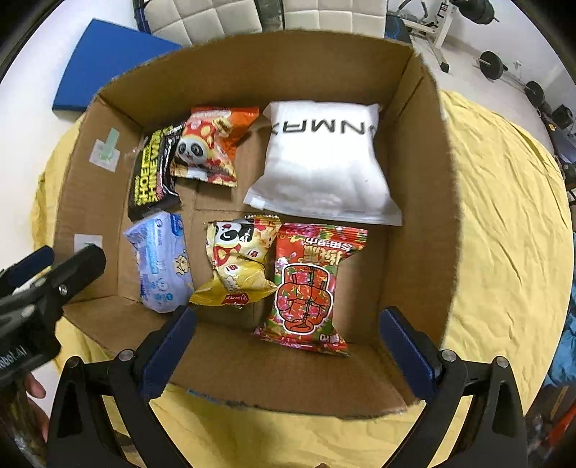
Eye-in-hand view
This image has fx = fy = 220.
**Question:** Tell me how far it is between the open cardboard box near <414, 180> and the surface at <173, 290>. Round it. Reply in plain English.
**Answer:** Somewhere around 24cm.

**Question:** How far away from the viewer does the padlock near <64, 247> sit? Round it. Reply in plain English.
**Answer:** I can't tell, because I don't see any padlock.

